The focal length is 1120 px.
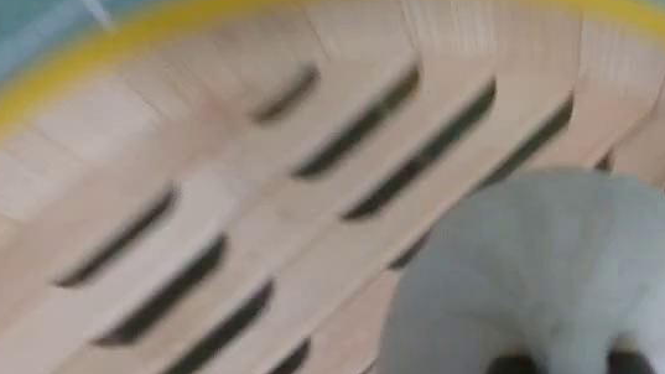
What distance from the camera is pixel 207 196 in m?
0.248

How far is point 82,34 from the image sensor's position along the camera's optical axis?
292 mm

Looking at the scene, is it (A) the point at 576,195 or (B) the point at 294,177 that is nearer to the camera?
(A) the point at 576,195

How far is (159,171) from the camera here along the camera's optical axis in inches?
9.82

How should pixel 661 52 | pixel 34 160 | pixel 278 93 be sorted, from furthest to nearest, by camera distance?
pixel 278 93, pixel 34 160, pixel 661 52

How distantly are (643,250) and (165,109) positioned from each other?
0.142 metres

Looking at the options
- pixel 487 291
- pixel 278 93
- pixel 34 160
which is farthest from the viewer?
pixel 278 93

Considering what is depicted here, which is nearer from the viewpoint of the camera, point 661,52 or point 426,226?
point 661,52

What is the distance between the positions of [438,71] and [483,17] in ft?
0.079

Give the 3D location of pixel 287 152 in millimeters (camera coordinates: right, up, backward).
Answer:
(-9, 7, -248)

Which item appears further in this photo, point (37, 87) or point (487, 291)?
point (37, 87)

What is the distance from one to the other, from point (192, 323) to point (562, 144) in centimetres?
8.6

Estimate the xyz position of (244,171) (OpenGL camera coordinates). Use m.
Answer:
(-0.019, 0.003, -0.248)

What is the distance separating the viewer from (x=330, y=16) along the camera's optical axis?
22.4 cm

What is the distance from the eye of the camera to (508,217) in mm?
126

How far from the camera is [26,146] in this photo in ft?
0.736

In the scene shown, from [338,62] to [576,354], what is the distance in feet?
0.476

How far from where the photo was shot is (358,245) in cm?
24.2

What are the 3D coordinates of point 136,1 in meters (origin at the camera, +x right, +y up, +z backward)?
(-0.048, 0.046, -0.291)

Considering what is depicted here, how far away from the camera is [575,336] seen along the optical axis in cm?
11.1

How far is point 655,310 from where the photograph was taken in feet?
0.378

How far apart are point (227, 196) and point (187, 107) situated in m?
0.021
